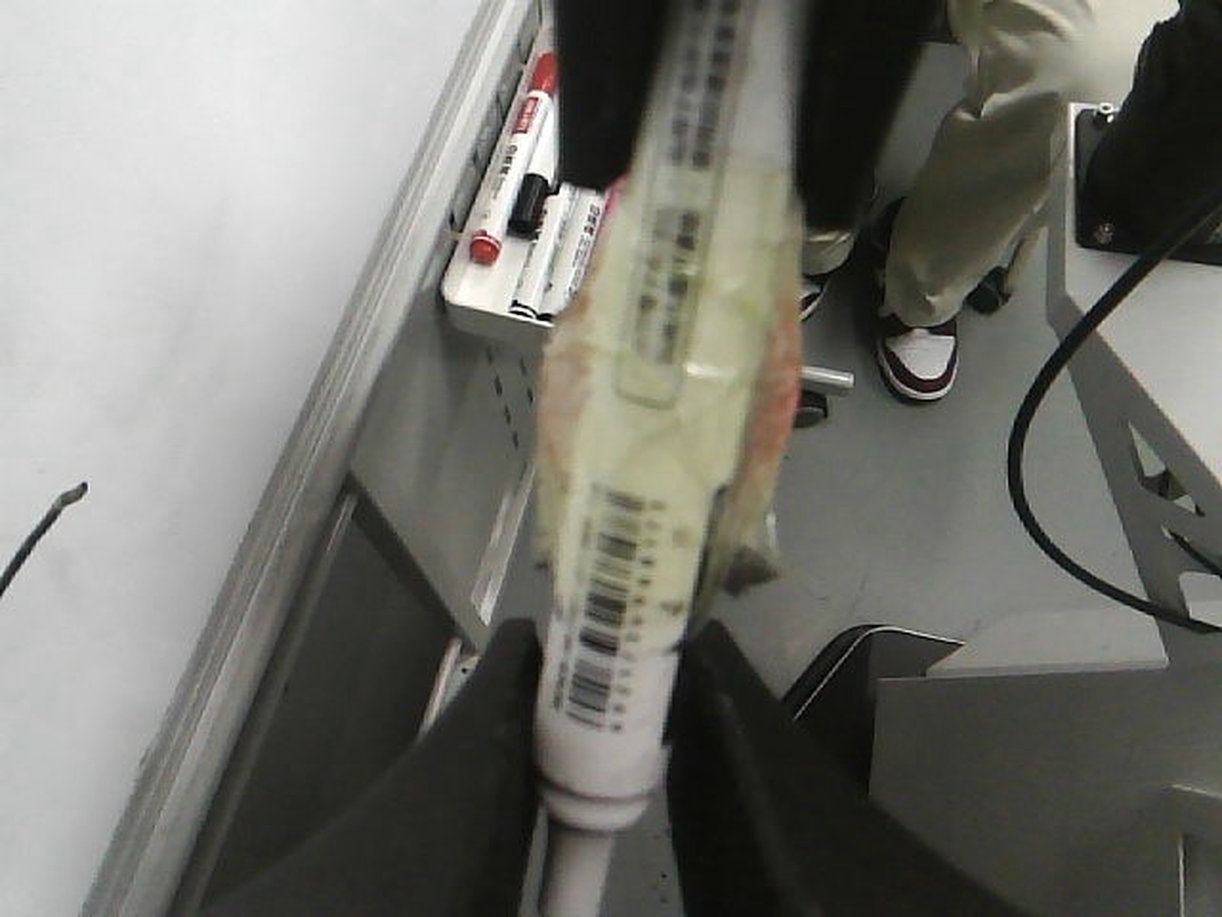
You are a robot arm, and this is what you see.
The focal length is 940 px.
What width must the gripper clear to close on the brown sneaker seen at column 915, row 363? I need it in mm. 95
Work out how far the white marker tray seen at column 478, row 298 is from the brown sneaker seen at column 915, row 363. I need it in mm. 828
